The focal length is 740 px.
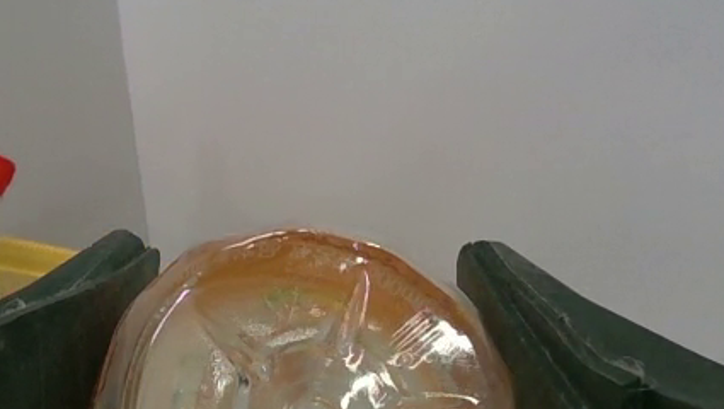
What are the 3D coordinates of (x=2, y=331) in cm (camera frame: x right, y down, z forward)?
(-4.6, 1.6, 9.2)

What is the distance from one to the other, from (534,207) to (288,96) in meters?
0.162

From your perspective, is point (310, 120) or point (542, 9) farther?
point (310, 120)

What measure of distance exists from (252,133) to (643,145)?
245 millimetres

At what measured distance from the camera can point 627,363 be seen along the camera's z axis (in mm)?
89

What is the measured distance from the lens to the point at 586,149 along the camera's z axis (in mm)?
380

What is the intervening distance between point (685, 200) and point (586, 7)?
110 millimetres

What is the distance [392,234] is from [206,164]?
160mm

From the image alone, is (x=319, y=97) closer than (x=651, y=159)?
No

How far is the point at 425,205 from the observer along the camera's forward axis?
444mm

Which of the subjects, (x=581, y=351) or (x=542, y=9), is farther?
(x=542, y=9)

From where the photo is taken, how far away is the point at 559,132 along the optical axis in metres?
0.380

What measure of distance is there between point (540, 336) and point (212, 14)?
1.300 ft

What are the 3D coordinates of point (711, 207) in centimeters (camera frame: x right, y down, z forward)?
(16.9, 0.1, 36.8)

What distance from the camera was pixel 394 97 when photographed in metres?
0.414

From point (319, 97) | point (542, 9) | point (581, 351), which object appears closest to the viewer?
point (581, 351)

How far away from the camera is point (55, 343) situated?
0.101 metres

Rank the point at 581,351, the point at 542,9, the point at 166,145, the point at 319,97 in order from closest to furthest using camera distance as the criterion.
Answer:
the point at 581,351 < the point at 542,9 < the point at 319,97 < the point at 166,145

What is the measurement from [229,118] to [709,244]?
30.1 cm

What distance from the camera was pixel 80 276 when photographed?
0.387 feet

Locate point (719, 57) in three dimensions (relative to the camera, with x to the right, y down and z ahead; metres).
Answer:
(0.156, -0.065, 0.326)

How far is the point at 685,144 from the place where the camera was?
35.6cm

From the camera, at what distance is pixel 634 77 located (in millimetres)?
348
